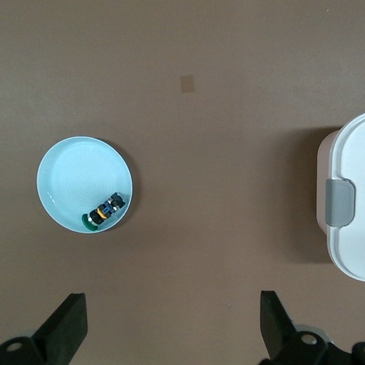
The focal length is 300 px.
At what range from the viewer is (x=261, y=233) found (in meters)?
0.554

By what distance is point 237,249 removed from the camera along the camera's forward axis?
56.4 cm

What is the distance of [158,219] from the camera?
57.2 cm

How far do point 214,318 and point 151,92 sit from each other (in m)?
0.458

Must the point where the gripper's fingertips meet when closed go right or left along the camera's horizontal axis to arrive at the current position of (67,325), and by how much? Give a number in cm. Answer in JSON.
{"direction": "left", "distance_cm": 4.6}

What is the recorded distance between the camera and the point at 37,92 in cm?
55.9

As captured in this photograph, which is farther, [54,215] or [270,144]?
[54,215]

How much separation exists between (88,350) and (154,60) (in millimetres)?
611

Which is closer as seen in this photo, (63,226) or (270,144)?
(270,144)

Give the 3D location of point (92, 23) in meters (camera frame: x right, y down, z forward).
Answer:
(-0.159, -0.282, 0.528)

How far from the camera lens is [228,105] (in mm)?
524

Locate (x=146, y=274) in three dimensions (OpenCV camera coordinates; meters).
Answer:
(-0.072, 0.184, 0.593)

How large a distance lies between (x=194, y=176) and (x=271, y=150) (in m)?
0.147

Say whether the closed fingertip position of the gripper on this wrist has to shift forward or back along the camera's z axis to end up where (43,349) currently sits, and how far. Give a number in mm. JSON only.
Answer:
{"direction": "back", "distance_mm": 52}

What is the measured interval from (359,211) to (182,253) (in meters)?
0.324

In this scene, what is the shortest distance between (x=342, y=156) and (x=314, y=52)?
0.227 metres

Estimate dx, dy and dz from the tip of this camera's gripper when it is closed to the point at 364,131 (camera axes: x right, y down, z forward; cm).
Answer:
(23.4, -12.9, 19.9)

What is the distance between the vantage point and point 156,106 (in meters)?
0.538

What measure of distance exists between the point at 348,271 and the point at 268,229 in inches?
6.80

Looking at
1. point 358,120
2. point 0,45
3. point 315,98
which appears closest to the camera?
point 358,120

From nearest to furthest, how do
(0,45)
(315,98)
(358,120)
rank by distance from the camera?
(358,120) < (315,98) < (0,45)

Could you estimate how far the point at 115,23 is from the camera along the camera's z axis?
52.4 cm

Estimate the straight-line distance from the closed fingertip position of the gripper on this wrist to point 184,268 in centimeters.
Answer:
43.1

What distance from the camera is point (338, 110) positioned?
504 mm

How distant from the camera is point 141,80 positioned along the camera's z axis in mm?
534

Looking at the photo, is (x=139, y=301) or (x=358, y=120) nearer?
(x=358, y=120)

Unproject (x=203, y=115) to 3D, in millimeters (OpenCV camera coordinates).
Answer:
(39, -120, 531)
